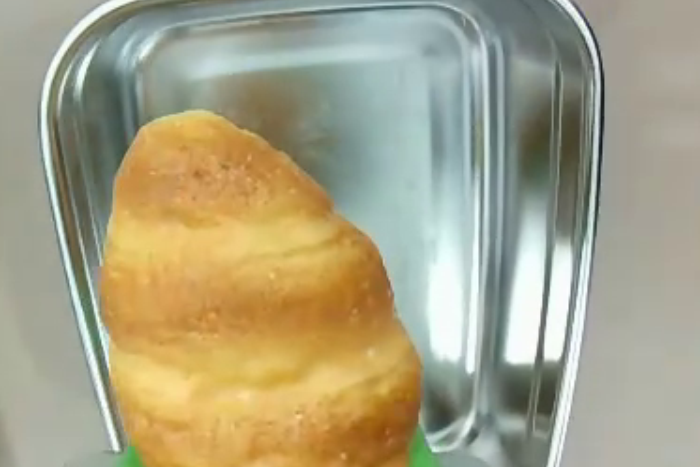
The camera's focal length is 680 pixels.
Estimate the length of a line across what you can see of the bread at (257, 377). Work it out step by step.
True size: about 4.7 cm
Opposite edges: (120, 413), (409, 338)
Apparent size = sqrt((409 - 120)^2 + (413 - 338)^2) = 299 px
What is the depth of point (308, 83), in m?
0.194
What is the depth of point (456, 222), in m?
0.210
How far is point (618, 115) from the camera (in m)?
0.201
